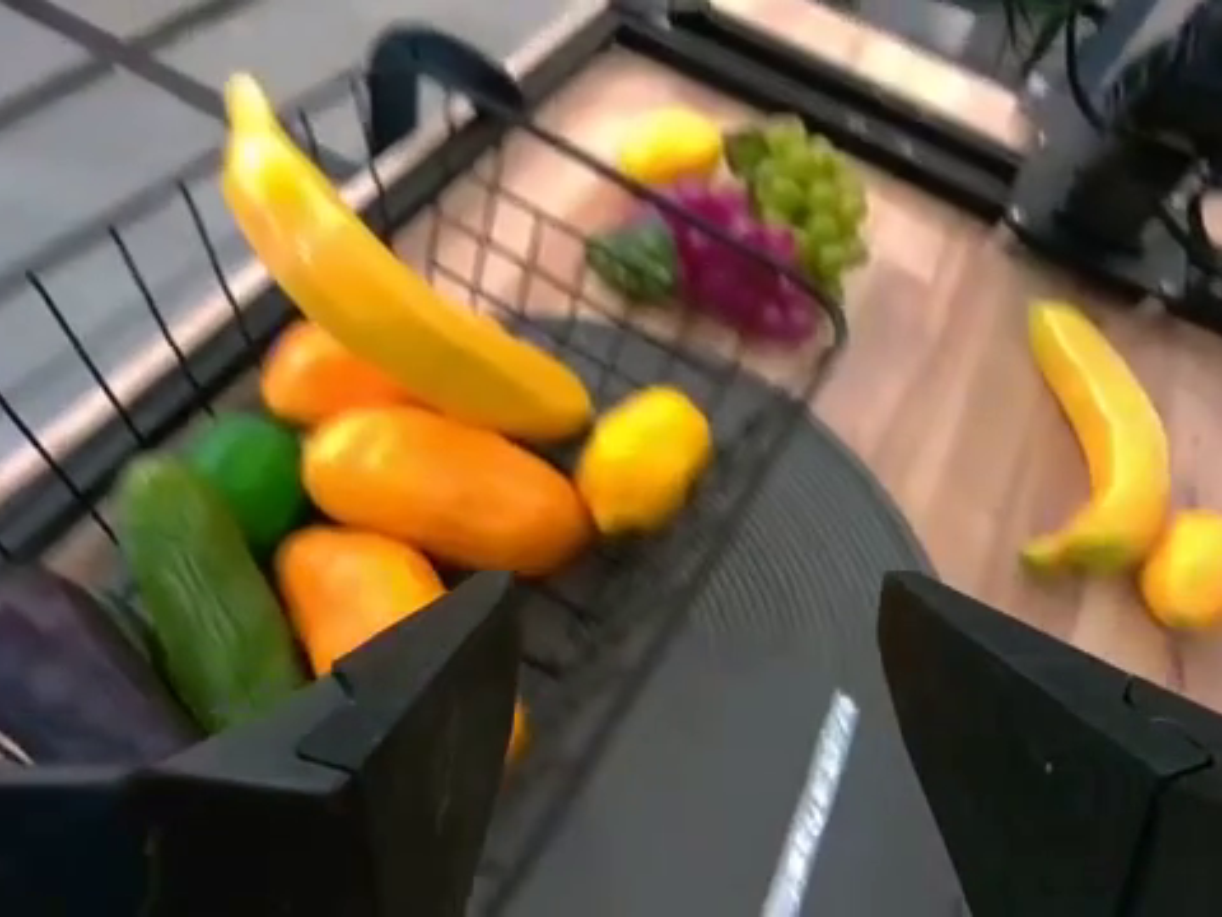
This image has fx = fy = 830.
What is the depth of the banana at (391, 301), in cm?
29.9
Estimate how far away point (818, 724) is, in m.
0.342
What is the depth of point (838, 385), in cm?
45.0
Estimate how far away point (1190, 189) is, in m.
0.517
